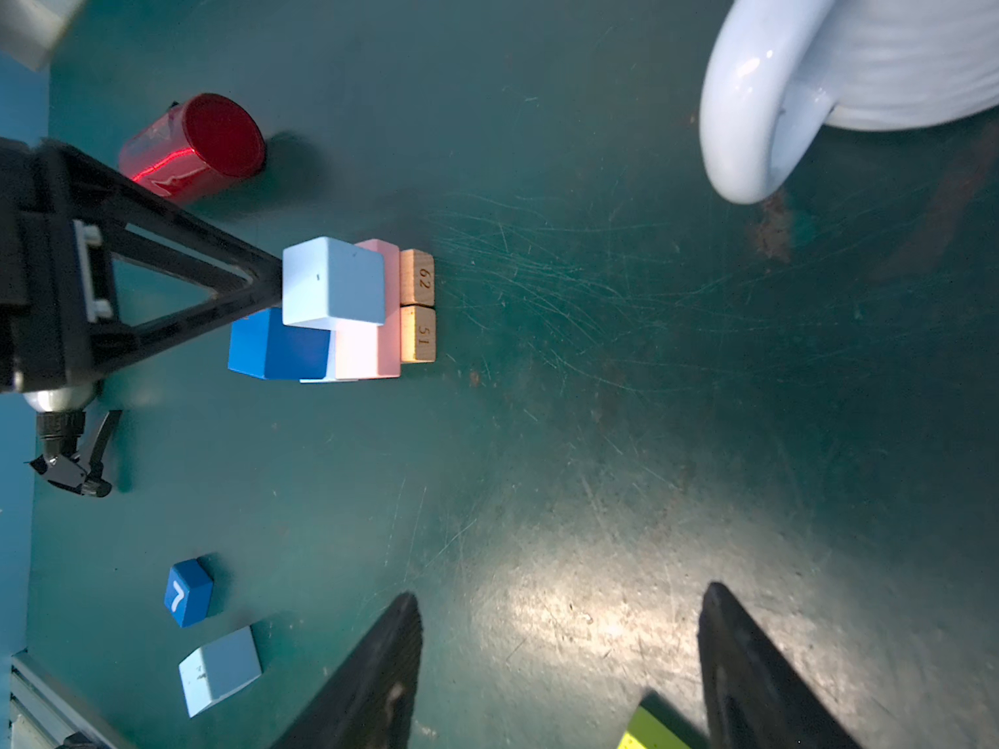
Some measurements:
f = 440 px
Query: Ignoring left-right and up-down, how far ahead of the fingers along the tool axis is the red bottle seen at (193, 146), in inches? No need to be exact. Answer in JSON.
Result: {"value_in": 9}
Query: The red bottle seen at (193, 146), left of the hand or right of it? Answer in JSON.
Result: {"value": "left"}
